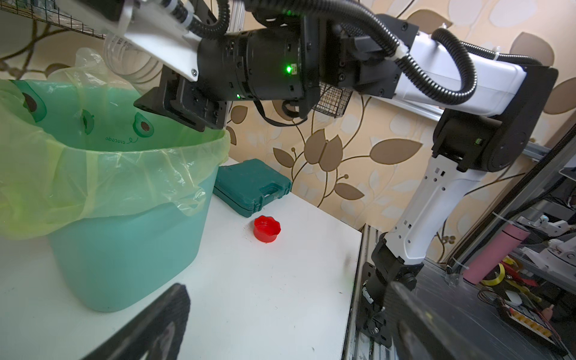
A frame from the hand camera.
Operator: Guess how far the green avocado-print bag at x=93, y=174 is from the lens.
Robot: 18.0 cm
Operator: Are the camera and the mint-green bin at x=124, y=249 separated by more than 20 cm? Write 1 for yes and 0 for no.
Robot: 1
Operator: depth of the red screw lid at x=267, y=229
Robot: 54.5 cm
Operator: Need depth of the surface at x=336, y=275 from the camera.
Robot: 50.5 cm
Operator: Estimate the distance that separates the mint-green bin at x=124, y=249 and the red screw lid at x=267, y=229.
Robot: 33.6 cm
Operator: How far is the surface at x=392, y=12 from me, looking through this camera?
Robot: 57.8 cm
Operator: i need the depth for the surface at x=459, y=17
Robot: 52.3 cm
